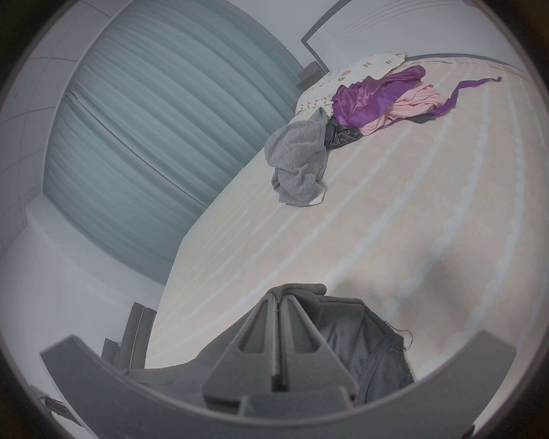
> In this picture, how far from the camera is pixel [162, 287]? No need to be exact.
1858 mm.
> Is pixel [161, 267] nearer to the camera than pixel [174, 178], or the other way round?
Pixel [174, 178].
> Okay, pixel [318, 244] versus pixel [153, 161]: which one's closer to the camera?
Pixel [318, 244].
